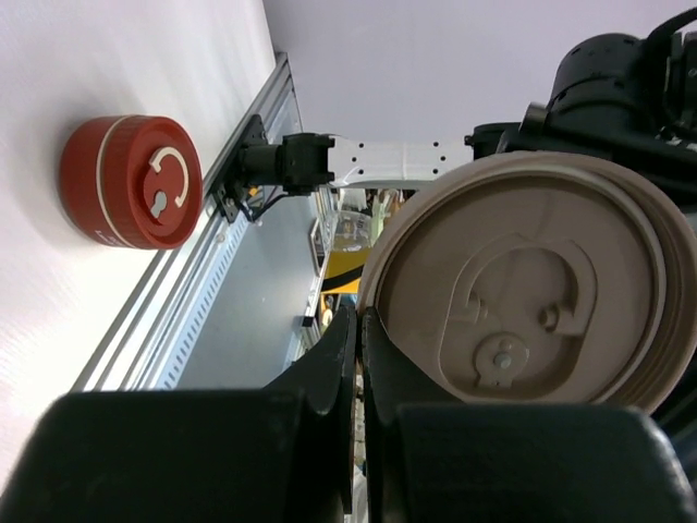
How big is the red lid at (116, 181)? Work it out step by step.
Real span ≈ 12.3 cm
Endpoints: (60, 181), (202, 181)
Span in pixels = 202 − 60 = 142 px
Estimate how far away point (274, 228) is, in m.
0.822
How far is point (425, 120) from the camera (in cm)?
90.4
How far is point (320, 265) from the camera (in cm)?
117.1
